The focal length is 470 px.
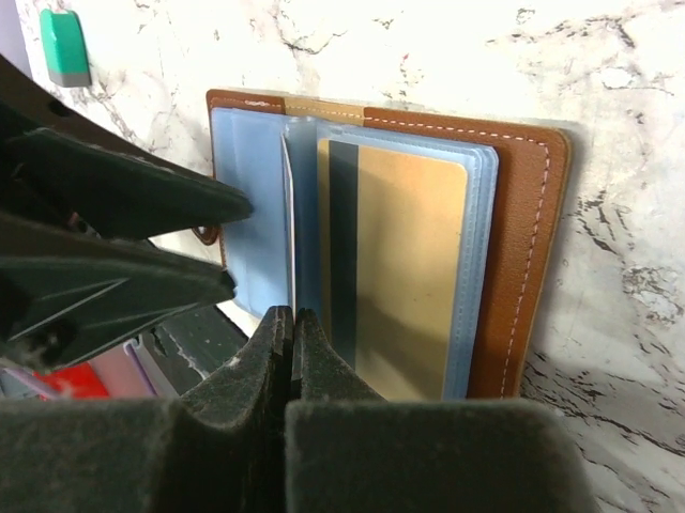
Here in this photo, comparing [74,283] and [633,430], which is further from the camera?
[74,283]

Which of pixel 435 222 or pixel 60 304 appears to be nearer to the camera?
pixel 435 222

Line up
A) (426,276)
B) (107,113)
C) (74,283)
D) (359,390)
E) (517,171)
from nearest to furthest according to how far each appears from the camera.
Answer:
1. (359,390)
2. (517,171)
3. (426,276)
4. (74,283)
5. (107,113)

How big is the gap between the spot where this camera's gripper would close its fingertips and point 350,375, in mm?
62

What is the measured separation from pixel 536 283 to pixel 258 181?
10.9cm

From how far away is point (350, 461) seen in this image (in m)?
0.03

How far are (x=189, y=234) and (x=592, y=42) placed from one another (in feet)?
0.71

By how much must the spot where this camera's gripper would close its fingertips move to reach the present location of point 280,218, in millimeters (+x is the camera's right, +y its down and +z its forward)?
(-8, -34, 22)

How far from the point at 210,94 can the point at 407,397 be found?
0.15 metres

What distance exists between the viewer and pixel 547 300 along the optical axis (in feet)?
0.37

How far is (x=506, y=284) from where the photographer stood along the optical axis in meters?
0.11

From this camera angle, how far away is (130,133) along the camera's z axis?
305 mm

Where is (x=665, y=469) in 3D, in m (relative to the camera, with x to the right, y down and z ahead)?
(0.069, 0.046, 0.103)

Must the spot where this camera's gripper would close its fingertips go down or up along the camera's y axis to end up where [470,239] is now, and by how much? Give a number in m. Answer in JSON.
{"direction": "up", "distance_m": 0.024}

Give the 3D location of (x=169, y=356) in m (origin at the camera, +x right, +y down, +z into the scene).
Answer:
(-0.141, 0.081, 0.368)

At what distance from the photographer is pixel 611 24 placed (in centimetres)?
8.9

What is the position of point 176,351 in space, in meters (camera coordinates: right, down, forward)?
(-0.128, 0.073, 0.349)

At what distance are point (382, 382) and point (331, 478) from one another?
127 mm

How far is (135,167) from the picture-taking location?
6.68 inches

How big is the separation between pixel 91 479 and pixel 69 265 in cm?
13.5

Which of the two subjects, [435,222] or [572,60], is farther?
[435,222]

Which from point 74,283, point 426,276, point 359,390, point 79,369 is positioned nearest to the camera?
point 359,390

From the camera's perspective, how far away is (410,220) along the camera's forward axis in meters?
0.12

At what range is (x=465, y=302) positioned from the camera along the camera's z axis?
0.386ft

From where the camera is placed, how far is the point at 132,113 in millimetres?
294

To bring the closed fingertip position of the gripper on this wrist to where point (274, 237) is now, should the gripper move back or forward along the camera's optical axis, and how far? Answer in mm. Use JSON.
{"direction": "forward", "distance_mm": 30}

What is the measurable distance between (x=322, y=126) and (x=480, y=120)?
5.4cm
